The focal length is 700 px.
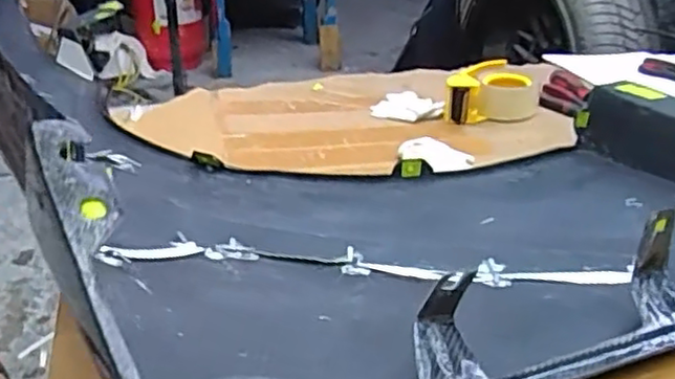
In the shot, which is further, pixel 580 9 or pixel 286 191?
pixel 580 9

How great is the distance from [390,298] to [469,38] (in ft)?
5.534

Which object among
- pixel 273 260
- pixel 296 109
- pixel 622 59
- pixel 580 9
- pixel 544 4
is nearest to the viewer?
pixel 273 260

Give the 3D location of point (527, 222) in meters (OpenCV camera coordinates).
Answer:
(0.195, 0.034, 0.713)

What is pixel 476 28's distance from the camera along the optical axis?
6.717 ft

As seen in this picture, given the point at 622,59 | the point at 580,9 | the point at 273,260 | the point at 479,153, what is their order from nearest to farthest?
the point at 273,260
the point at 479,153
the point at 622,59
the point at 580,9

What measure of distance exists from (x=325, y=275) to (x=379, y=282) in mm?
45

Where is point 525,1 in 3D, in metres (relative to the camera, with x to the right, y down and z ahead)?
(0.510, -0.510, 1.890)

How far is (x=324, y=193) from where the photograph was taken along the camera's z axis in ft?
2.526

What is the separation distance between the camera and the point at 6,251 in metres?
1.710

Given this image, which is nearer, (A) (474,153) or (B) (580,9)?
(A) (474,153)

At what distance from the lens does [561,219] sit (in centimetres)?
71.3

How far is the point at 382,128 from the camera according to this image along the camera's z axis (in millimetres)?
970

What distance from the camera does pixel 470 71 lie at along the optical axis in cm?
101.7

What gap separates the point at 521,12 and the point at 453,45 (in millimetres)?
279

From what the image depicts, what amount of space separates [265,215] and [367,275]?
156mm

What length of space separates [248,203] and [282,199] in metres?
0.040

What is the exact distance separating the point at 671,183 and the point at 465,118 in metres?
0.316

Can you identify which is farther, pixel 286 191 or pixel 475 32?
pixel 475 32

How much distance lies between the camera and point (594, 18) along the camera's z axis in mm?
1612

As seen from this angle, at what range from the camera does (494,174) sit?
812 mm

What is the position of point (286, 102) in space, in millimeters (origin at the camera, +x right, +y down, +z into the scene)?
(-78, -134, 1066)

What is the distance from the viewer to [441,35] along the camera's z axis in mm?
2189
